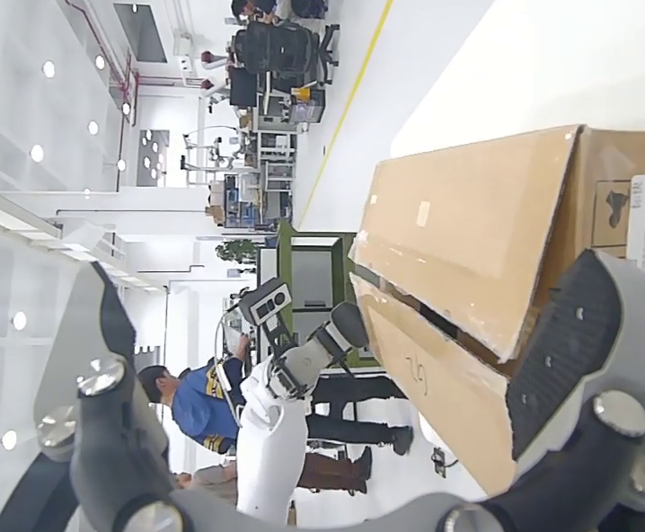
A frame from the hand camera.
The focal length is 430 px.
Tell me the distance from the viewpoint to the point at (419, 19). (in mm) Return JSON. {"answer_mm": 2238}
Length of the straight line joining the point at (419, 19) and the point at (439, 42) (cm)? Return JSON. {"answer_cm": 34.5}
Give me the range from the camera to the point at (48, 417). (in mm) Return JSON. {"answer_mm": 82}
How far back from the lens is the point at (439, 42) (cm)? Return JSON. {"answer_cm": 201.3}
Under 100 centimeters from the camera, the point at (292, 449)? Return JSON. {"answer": true}
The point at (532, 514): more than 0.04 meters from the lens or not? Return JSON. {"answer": true}
